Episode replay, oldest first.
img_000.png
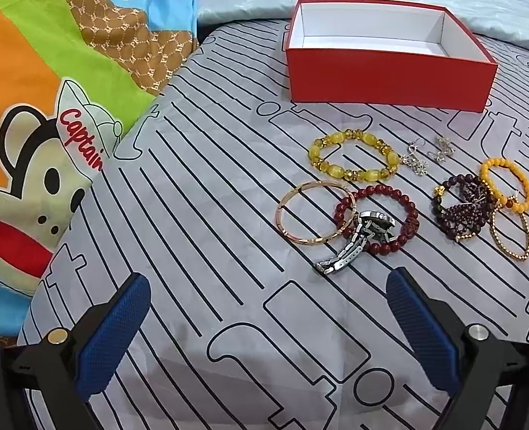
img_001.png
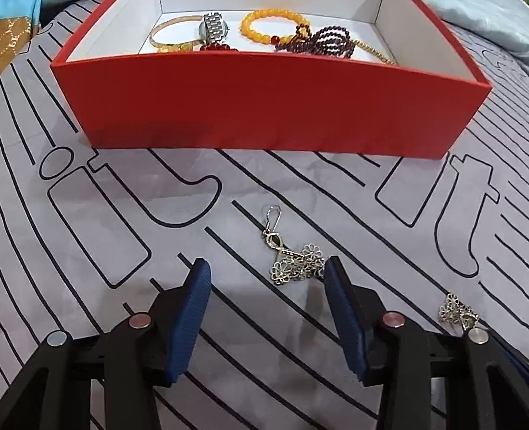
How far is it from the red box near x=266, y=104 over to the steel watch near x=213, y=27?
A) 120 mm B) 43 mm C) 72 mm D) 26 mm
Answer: A) 120 mm
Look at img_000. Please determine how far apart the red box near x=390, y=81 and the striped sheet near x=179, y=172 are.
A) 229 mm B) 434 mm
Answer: A) 229 mm
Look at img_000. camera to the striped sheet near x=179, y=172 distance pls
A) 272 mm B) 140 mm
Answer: A) 272 mm
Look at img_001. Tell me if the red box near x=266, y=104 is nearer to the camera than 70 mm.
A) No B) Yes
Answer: A) No
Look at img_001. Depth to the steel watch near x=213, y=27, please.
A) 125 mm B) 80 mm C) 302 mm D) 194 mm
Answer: D) 194 mm
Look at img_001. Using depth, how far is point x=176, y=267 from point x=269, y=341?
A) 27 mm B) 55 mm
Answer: B) 55 mm
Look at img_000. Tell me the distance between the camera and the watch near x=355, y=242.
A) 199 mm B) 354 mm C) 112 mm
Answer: A) 199 mm
